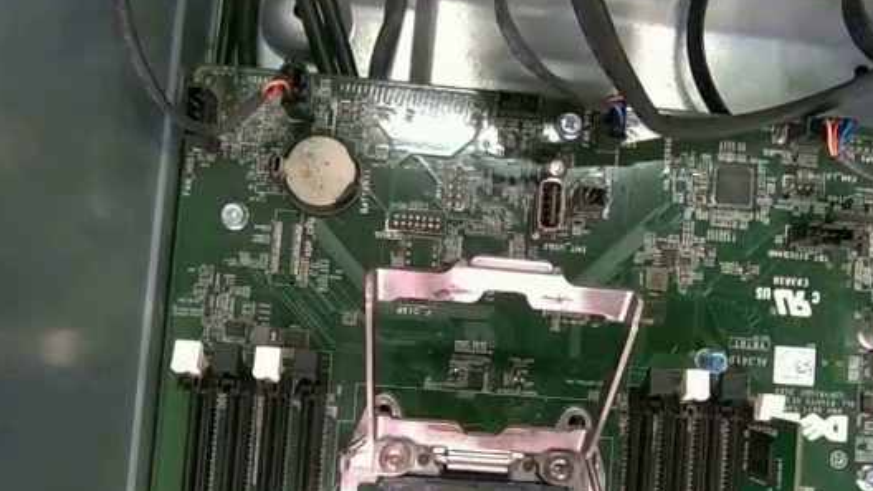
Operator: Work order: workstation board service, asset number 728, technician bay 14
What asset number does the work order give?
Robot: 728
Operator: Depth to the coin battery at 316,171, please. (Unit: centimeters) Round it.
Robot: 18 cm
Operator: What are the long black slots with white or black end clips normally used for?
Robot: They hold memory modules and connect them to the board.
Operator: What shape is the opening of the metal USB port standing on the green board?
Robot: A narrow rectangle
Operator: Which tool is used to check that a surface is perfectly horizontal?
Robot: A spirit level
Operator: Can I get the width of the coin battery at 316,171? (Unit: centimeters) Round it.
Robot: 2 cm
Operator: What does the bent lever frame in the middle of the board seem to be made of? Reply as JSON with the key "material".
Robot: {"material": "metal"}
